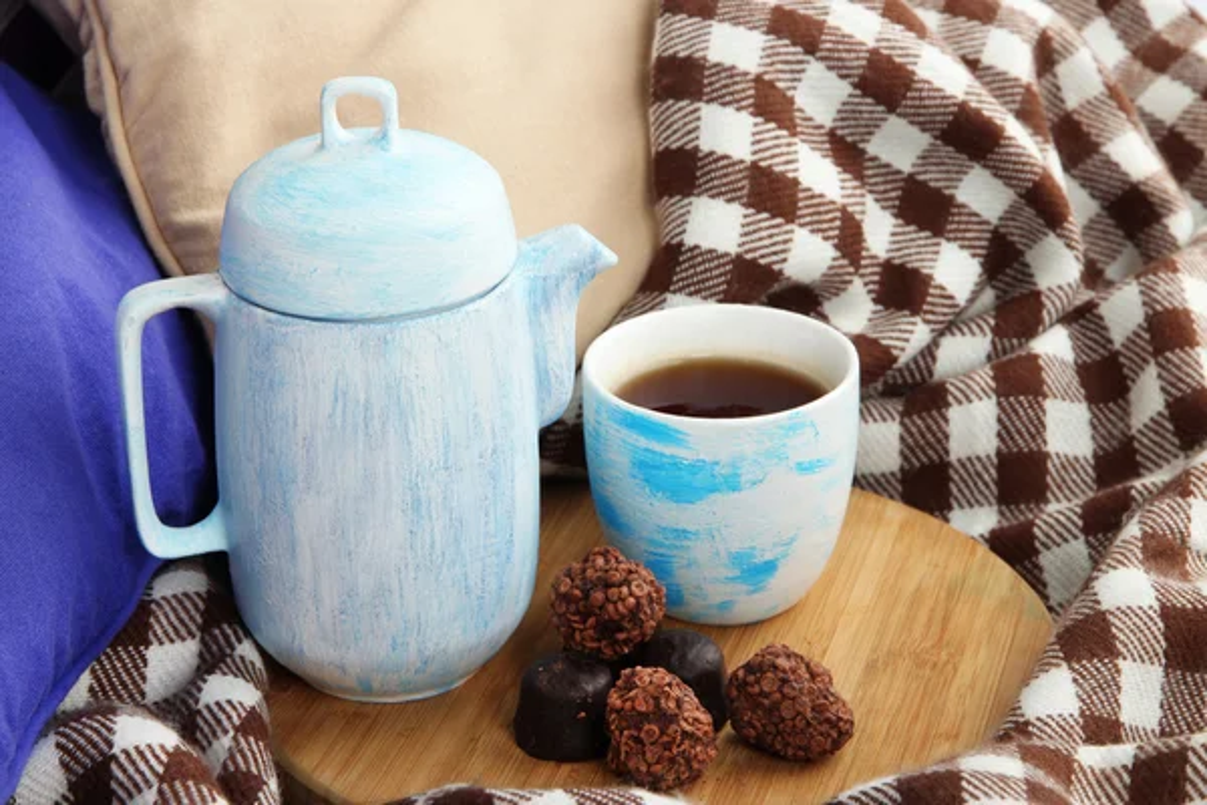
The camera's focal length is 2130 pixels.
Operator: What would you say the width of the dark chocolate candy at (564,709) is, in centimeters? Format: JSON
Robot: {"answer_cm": 3.2}
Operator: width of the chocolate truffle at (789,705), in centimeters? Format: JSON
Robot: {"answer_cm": 3.0}
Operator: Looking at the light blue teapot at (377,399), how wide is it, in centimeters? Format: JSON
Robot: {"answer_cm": 17.6}
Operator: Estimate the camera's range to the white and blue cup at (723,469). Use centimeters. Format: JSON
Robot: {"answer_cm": 66.0}
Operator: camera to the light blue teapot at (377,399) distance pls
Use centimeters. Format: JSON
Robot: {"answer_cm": 59.9}
